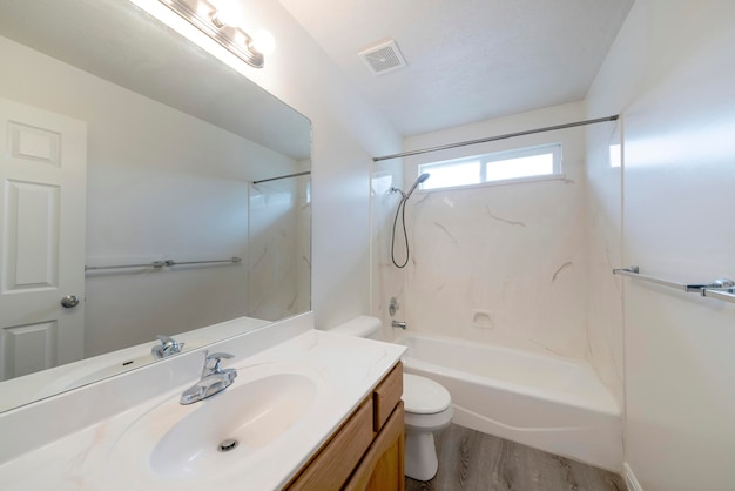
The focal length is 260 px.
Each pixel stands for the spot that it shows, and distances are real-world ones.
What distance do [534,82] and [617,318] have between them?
159 centimetres

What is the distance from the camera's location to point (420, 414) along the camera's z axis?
130 cm

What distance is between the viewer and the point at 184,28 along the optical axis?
0.88 m

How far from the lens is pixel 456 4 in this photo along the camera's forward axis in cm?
121

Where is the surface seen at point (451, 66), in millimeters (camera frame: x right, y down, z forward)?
(532, -1136, 1617)

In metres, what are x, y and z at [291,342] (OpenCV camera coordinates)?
(-0.35, 0.45, 1.18)

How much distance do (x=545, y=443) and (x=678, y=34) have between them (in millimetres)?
1989

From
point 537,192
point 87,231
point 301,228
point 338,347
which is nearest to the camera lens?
point 87,231

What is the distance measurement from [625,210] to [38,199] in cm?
222

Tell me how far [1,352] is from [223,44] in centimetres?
110

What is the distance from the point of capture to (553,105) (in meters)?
2.03

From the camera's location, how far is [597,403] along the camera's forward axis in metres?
1.43

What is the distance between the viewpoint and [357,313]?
1.83m

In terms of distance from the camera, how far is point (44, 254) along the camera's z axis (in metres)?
0.61

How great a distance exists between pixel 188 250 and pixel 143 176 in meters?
0.26

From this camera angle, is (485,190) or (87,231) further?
(485,190)

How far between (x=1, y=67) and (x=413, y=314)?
101 inches

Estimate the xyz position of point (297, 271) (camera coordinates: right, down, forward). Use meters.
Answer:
(-0.38, 0.14, 1.37)

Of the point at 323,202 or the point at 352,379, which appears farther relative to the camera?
the point at 323,202

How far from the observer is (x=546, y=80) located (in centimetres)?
174

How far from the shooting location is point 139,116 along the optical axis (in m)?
0.77

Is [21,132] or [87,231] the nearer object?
[21,132]

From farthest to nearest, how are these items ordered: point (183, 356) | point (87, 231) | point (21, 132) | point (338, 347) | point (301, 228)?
point (301, 228) → point (338, 347) → point (183, 356) → point (87, 231) → point (21, 132)
